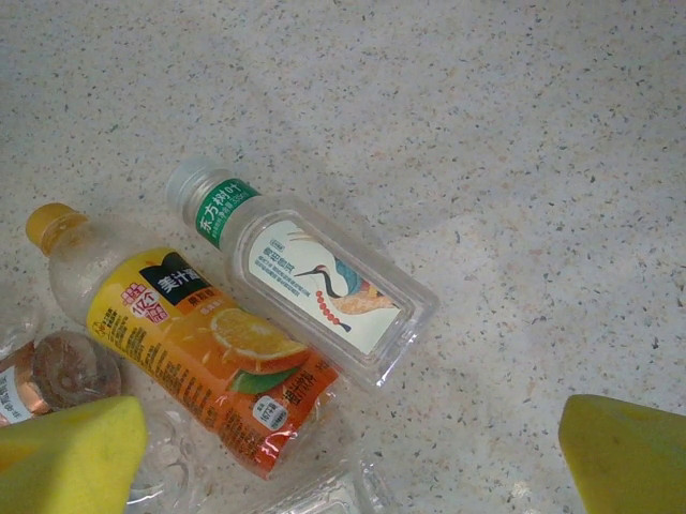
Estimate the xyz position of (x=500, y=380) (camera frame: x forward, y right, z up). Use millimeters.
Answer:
(231, 86, -66)

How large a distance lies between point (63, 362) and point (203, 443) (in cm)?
8.8

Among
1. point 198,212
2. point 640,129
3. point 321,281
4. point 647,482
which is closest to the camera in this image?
point 647,482

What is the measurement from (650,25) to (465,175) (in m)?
0.15

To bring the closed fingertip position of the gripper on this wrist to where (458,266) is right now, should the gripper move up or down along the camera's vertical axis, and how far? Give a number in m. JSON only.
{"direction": "up", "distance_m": 0.032}

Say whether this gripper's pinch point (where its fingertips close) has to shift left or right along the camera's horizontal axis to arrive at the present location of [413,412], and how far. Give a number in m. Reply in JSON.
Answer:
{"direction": "right", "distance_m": 0.037}

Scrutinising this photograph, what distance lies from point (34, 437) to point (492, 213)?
0.24 metres

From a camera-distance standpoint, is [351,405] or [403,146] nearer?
[351,405]

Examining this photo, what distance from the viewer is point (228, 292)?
10.39 inches

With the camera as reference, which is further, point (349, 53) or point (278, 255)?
point (349, 53)

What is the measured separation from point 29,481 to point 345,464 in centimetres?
16.6

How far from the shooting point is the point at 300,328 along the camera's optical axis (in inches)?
7.80

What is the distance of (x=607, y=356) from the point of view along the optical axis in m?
0.23

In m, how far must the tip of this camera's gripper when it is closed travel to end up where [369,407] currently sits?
0.15

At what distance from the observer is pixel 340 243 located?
7.91 inches

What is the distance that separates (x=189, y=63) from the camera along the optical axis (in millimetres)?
305

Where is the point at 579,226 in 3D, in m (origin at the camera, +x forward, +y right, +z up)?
(0.242, 0.136, 0.020)

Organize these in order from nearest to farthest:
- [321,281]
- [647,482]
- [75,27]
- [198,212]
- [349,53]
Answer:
[647,482]
[321,281]
[198,212]
[349,53]
[75,27]

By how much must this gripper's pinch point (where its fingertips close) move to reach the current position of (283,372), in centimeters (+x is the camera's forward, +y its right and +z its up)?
(9.9, -2.9, -1.6)

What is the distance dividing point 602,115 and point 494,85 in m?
0.07

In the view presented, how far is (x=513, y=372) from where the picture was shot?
0.23 meters

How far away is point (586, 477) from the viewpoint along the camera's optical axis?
0.279 ft

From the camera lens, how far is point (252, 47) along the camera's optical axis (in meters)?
0.30

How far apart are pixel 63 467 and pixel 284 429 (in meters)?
0.12

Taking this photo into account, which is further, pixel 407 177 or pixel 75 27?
pixel 75 27

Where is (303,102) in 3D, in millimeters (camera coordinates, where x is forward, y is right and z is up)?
(285, -28, 108)

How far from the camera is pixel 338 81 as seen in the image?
0.28 meters
